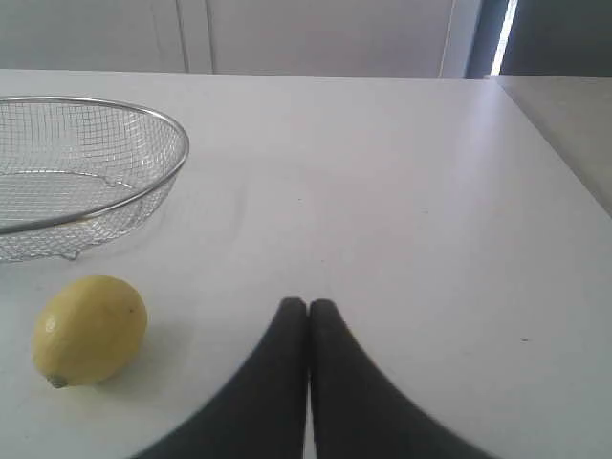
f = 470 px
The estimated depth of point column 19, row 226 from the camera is 299 millimetres.
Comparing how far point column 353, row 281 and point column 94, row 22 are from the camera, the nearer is point column 353, row 281.
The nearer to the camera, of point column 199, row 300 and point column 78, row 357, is point column 78, row 357.
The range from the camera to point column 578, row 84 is 701 millimetres.
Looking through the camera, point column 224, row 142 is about 535 millimetres away.
